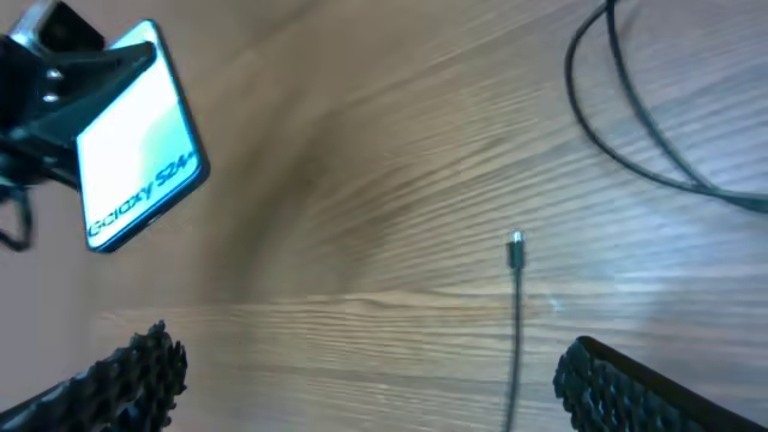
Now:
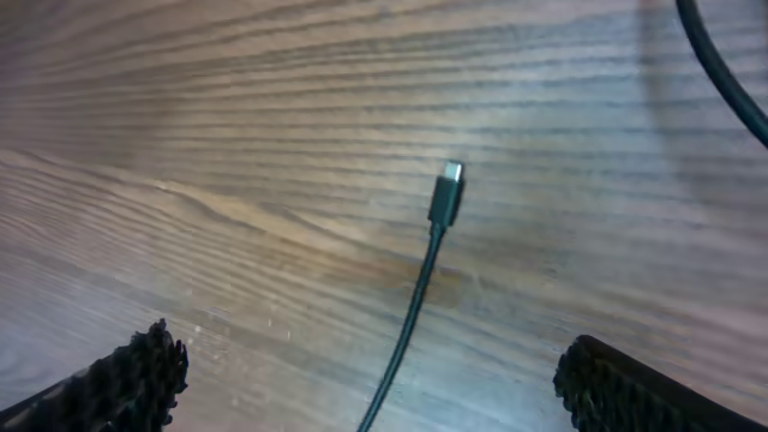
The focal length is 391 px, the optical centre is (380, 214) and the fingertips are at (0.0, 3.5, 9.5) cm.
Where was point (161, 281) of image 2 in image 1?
[353, 360]
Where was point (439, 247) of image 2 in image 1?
[521, 282]
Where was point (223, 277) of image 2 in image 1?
[394, 344]
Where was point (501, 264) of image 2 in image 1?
[560, 281]
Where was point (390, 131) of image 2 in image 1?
[475, 227]
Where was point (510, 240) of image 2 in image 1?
[561, 265]
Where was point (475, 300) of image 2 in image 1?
[553, 308]
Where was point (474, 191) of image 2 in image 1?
[531, 244]
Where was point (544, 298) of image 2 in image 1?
[591, 293]
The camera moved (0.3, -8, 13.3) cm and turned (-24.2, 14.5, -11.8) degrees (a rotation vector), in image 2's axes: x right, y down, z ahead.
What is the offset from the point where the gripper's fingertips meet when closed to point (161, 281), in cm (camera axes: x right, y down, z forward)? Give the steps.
Same point in image 1: (353, 360)
Lens distortion: small
Corrected for the turn = (353, 360) rotated by (24.2, -14.5, 11.8) degrees = (241, 173)
Disparity in y = 173 - 281 = -108 px
Pixels from centre = 173 - 214 = -41 px
Depth = (focal length · move down - pixels from centre · move ahead) / disparity = (391 · (-8) - (-41) · 13.3) / (-108) = (-3128 - (-545.3)) / (-108) = -2582.7 / (-108) = 23.9 cm
Right of the camera ≈ -13.5 cm
Down from the camera ≈ 4.2 cm
From the fingertips = (right, down, depth) - fingertips = (-13.5, 4.2, 23.9) - (0.0, 3.5, 9.5) = (-13.5, 0.7, 14.4) cm
Is that point where the fingertips would close? no
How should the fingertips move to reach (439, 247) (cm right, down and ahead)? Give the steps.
Same point in image 1: (521, 282)
Lens distortion: small
Corrected for the turn = (521, 282) rotated by (24.2, -14.5, 11.8) degrees = (417, 132)
Disparity in y = 132 - 247 = -115 px
Pixels from centre = 132 - 214 = -82 px
Depth = (focal length · move down - pixels from centre · move ahead) / disparity = (391 · (-8) - (-82) · 13.3) / (-115) = (-3128 - (-1090.6)) / (-115) = -2037.4 / (-115) = 17.7 cm
Right of the camera = (x - centre x) · depth / focal length = (439 - 380) · 17.7 / 391 = 2.7 cm
Down from the camera = (y - centre y) · depth / focal length = (247 - 214) · 17.7 / 391 = 1.5 cm
From the fingertips = (right, down, depth) - fingertips = (2.7, 1.5, 17.7) - (0.0, 3.5, 9.5) = (2.7, -2.0, 8.2) cm
Is that point where the fingertips would close? no
